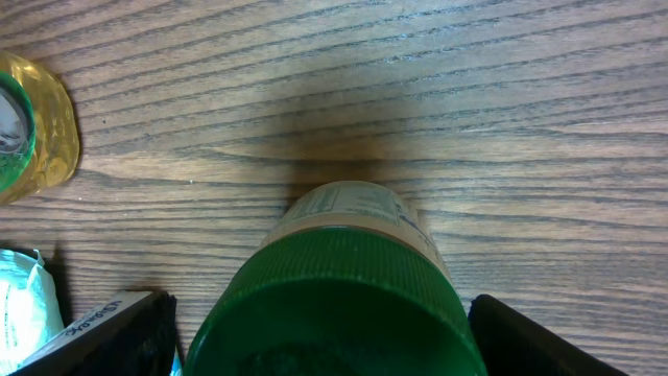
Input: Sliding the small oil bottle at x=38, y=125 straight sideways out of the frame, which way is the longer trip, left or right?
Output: Right.
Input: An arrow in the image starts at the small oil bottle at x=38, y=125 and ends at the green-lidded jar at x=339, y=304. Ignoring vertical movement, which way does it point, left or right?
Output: Right.
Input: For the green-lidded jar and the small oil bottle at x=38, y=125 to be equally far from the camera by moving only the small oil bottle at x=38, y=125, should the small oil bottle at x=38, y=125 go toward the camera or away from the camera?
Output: Toward the camera.
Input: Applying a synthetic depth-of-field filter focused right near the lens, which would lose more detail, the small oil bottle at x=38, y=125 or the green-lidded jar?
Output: The small oil bottle.
